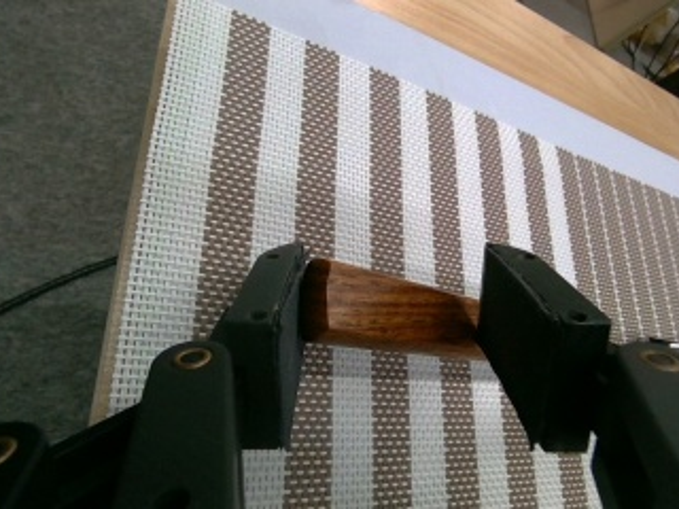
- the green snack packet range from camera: not in view
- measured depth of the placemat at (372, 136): 14 cm
